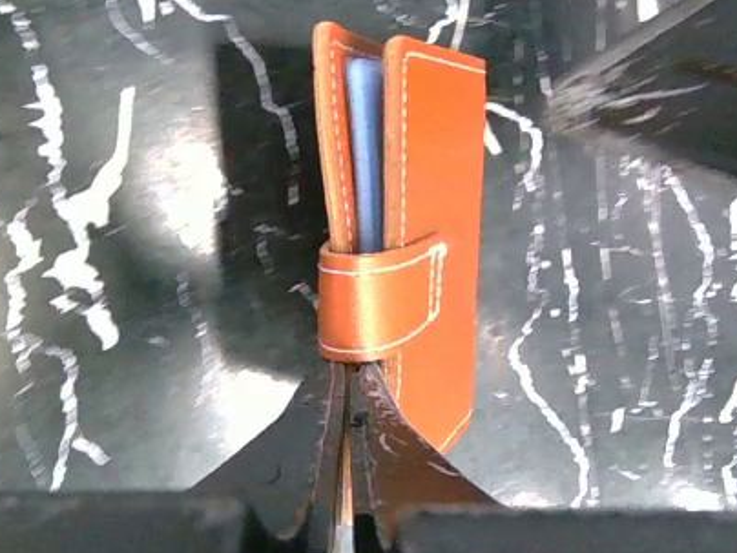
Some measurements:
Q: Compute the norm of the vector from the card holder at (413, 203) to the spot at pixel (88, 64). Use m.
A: 0.09 meters
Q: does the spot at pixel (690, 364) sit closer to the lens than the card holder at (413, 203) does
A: no
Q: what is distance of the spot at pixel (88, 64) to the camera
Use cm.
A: 17 centimeters
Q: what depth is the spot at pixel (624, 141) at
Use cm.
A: 17 centimeters
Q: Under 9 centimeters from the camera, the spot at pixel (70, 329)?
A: no
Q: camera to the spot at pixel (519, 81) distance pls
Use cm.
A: 21 centimeters
